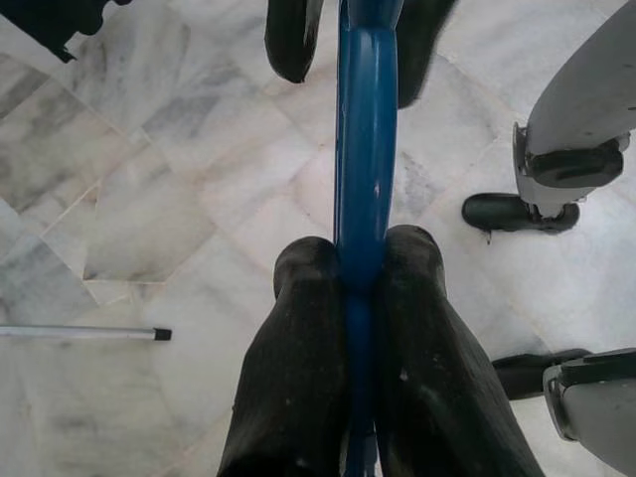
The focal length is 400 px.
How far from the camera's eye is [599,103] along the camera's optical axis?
0.959 ft

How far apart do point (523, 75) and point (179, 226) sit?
760 millimetres

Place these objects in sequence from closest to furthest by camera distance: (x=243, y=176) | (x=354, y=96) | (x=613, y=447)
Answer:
(x=354, y=96)
(x=613, y=447)
(x=243, y=176)

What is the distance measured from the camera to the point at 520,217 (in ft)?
2.234

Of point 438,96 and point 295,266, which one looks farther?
point 438,96

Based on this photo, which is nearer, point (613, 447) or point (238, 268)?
point (613, 447)

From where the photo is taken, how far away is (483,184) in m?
0.737

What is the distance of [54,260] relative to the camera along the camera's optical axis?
918 mm

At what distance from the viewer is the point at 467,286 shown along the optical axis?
0.708m

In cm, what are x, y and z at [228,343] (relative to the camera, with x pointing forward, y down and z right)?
(79.6, 19.9, -19.0)

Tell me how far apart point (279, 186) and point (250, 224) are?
99 millimetres

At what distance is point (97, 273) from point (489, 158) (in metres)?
0.858

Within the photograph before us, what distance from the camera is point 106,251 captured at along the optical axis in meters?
0.893

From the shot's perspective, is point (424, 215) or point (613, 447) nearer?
point (613, 447)

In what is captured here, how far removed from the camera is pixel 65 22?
0.807 meters

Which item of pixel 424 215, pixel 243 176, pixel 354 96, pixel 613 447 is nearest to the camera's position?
pixel 354 96

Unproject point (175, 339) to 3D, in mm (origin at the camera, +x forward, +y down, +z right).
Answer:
(821, 198, -305)

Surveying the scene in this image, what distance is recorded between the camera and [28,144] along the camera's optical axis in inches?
38.84

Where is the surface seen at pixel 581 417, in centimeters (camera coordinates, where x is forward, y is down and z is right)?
(34.5, 14.9, 22.1)

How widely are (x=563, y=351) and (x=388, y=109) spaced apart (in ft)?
2.395

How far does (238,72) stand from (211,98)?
87 millimetres

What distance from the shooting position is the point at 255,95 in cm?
88.5

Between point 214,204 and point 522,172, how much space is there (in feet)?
2.022
